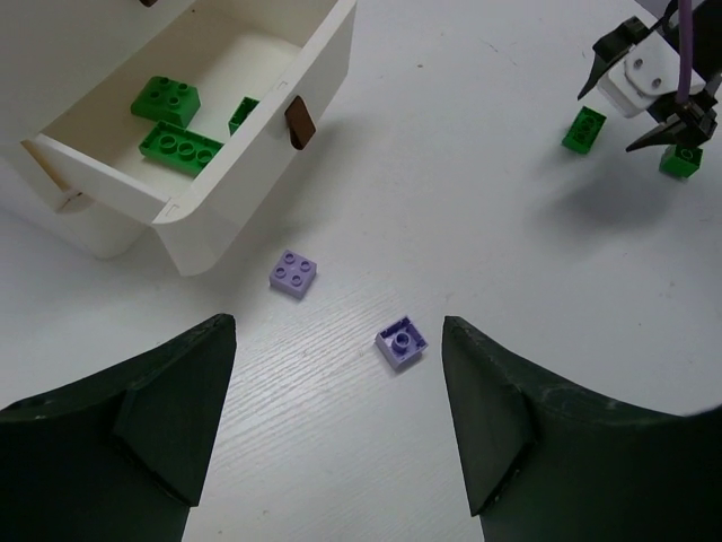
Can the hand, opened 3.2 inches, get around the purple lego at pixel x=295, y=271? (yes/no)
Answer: yes
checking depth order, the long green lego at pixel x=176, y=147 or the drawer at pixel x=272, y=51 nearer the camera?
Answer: the long green lego
